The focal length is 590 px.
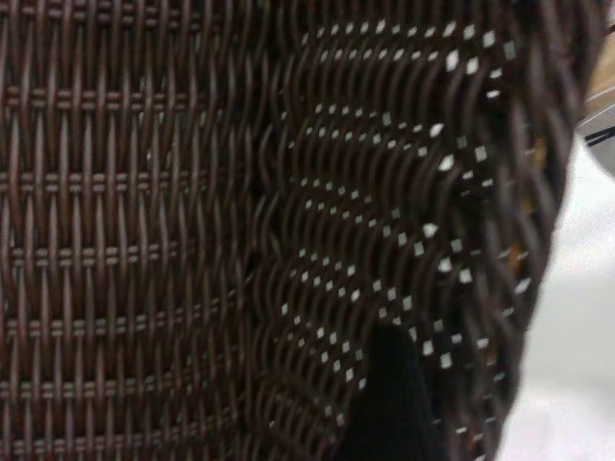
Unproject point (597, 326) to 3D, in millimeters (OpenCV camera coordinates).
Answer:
(122, 38, 257)

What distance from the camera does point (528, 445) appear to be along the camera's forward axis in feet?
0.870

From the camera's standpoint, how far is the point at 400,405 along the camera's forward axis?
90mm

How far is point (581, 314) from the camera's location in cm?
25.3

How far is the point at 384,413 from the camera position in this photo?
8.7 cm

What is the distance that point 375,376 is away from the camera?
100 mm

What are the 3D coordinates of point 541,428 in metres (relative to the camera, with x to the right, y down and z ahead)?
(0.101, 0.085, 0.264)

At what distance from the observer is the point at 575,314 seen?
25.2 cm

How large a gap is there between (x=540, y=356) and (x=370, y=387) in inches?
7.16

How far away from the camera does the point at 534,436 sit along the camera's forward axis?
26.5cm

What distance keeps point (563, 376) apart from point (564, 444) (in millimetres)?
35

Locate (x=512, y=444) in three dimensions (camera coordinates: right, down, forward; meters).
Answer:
(0.088, 0.092, 0.262)

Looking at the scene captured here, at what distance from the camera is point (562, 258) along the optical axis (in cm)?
24.3

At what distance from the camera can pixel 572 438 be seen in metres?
0.270
